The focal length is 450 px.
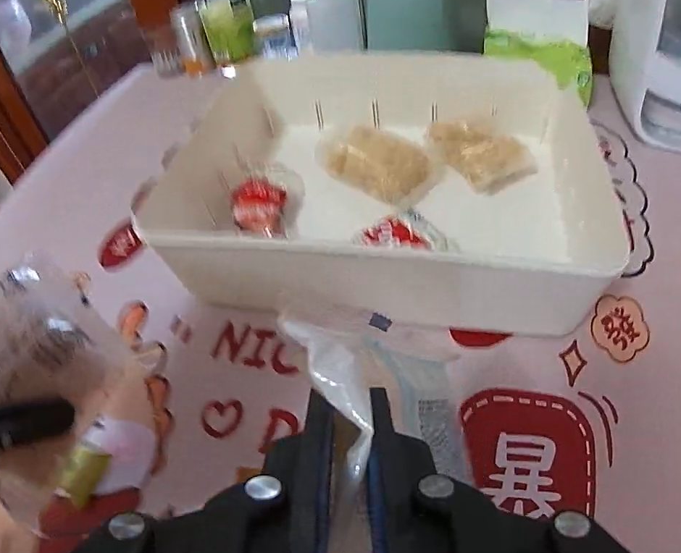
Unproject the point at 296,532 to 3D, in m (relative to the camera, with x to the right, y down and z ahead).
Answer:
(-0.008, 0.046, 0.071)

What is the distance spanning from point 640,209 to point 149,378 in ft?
1.419

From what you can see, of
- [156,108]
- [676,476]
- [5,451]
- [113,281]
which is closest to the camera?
[5,451]

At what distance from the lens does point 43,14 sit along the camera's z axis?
1.043 meters

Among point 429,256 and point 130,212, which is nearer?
point 429,256

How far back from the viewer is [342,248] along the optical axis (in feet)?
0.769

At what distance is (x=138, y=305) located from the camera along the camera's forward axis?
1.117 ft

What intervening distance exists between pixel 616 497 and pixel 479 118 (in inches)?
13.59

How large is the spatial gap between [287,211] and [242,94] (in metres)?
0.130

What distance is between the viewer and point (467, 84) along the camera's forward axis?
0.372m

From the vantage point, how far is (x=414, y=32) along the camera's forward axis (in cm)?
45.1

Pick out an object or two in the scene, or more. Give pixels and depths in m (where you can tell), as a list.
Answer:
- white divided bin (395, 279): 0.250 m
- green tissue pack (540, 48): 0.404 m
- teal canister (406, 6): 0.428 m
- clear packet (344, 365)

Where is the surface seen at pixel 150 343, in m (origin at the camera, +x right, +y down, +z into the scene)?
(-0.146, 0.051, 0.315)

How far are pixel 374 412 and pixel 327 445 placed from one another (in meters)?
0.017

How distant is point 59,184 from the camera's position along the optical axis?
48.2cm

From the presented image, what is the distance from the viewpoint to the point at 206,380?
0.954 ft

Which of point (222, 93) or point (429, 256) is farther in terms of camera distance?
point (222, 93)

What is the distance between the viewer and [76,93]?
48.51 inches
